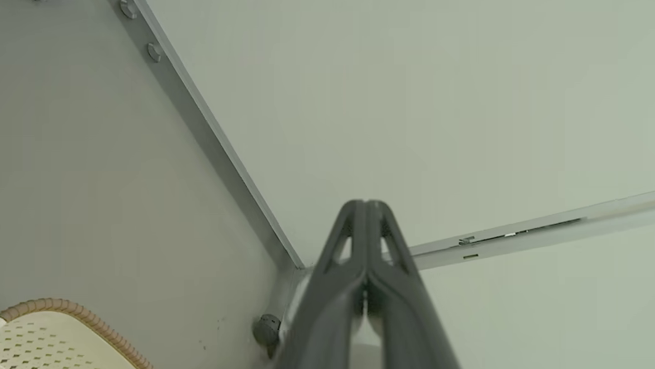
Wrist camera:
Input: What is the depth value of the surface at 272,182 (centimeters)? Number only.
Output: 87.4
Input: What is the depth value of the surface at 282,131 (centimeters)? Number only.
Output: 80.7
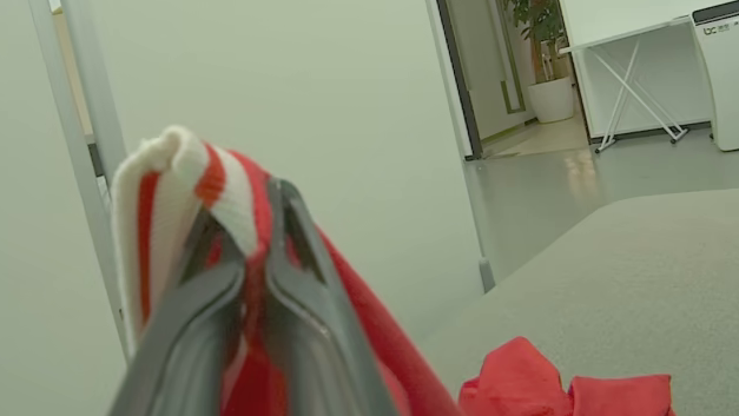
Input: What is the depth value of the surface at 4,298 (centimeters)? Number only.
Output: 63.9
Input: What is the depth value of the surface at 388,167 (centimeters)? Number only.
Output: 129.1
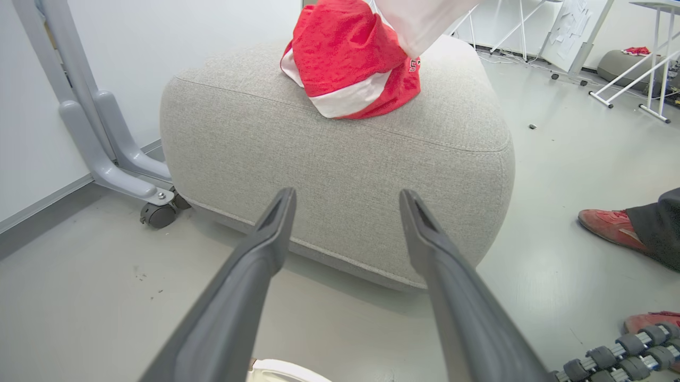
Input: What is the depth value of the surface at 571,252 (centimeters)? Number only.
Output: 61.8
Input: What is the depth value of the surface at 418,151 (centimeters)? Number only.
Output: 30.2
